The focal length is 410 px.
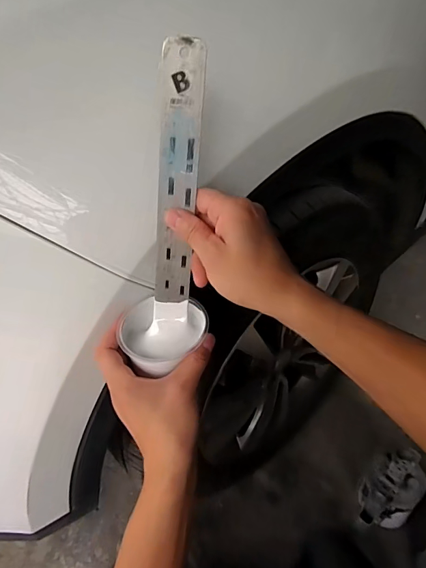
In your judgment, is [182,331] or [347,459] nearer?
[182,331]

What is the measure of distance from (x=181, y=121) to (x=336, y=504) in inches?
37.10

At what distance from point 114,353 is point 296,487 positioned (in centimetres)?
77.9

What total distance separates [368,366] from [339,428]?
777 mm

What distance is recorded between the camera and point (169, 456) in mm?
333

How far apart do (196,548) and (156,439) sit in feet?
2.405

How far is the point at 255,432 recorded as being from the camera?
90.7 cm

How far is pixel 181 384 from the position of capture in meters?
0.346

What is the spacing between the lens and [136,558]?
12.70 inches

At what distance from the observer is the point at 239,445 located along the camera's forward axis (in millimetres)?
896

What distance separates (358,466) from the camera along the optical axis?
97.2 centimetres

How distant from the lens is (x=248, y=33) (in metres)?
0.576

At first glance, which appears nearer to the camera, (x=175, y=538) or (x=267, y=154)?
(x=175, y=538)

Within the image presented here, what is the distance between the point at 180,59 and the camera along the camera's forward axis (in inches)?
11.33

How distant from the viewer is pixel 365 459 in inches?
38.37

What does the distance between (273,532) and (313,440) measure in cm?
22.0

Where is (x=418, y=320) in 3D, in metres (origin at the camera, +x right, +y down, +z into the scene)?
(0.654, 0.116, 1.336)

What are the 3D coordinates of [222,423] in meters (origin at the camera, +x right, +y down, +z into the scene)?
(0.017, 0.264, 0.784)

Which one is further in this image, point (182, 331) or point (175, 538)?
point (182, 331)

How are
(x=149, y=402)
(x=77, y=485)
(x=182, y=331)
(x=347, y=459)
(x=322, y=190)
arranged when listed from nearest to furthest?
(x=149, y=402)
(x=182, y=331)
(x=77, y=485)
(x=322, y=190)
(x=347, y=459)

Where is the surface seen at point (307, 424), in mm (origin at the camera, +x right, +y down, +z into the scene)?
(232, 348, 1035)

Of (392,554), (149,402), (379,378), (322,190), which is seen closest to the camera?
(379,378)

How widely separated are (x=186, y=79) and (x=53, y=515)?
0.565 meters
